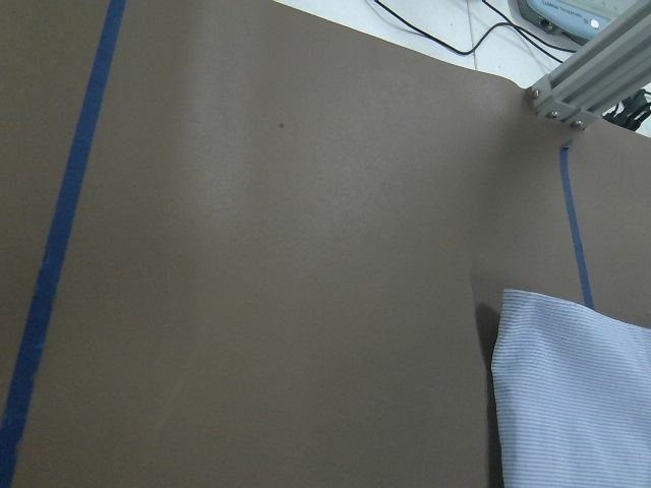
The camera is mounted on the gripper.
Operator: the spot at pixel [172, 38] further than 20 inches from cam
Reply YES or NO.
Robot: NO.
Operator: Is the spot at pixel [91, 102] further back in the scene than the spot at pixel [407, 290]? Reply YES or NO.
Robot: NO.
Operator: Which has the larger distance to the camera, the spot at pixel [308, 257] or the spot at pixel [596, 64]?
Robot: The spot at pixel [596, 64].
Operator: If you measured straight from the spot at pixel [172, 38] to the spot at pixel [405, 71] with a ruler, what would you get?
Robot: Roughly 7.5 inches.
Operator: Depth estimate for the spot at pixel [405, 71], please.
Robot: Roughly 15.9 inches.
Operator: From this vantage point, how far off is the spot at pixel [574, 80]?
Robot: Roughly 16.3 inches.
